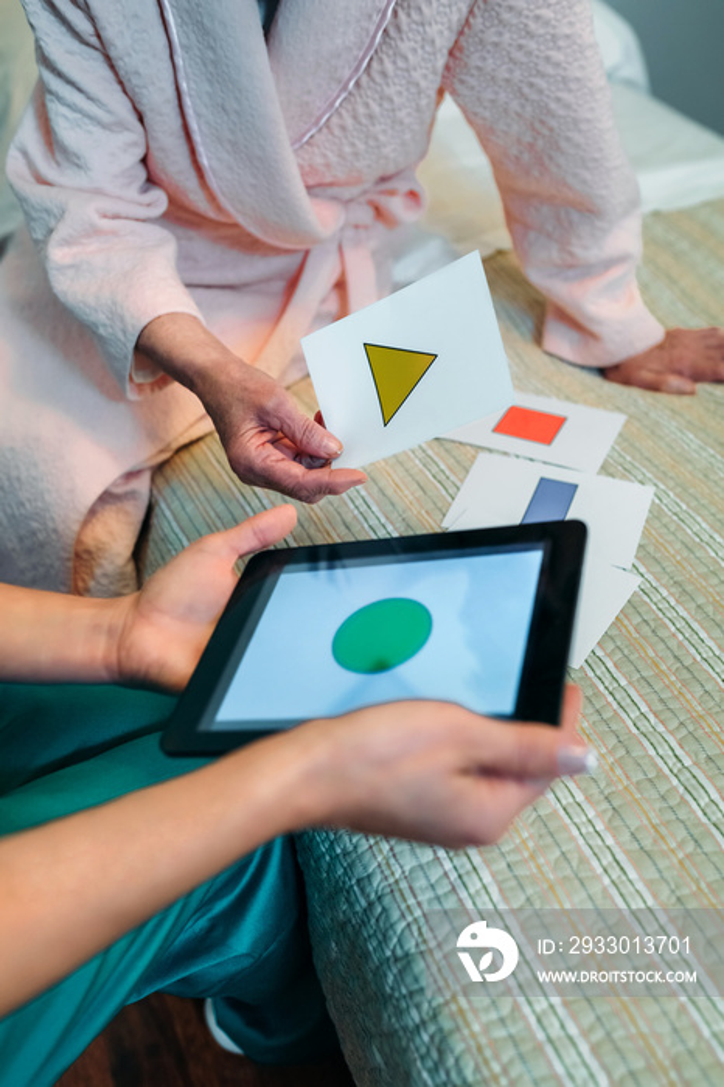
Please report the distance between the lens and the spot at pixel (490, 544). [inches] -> 29.0 inches.
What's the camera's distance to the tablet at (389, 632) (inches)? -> 28.3 inches.
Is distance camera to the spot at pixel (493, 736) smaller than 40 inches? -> Yes.
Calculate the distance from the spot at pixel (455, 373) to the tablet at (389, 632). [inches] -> 8.2 inches.
